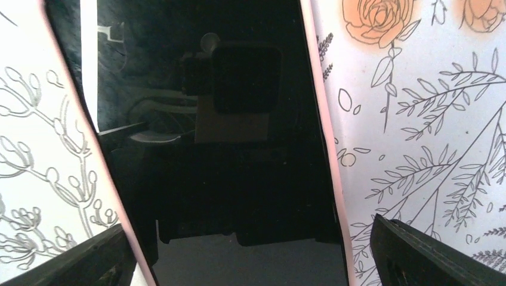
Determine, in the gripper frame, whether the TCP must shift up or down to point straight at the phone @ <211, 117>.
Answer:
up
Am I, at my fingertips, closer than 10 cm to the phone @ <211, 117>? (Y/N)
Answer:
Y
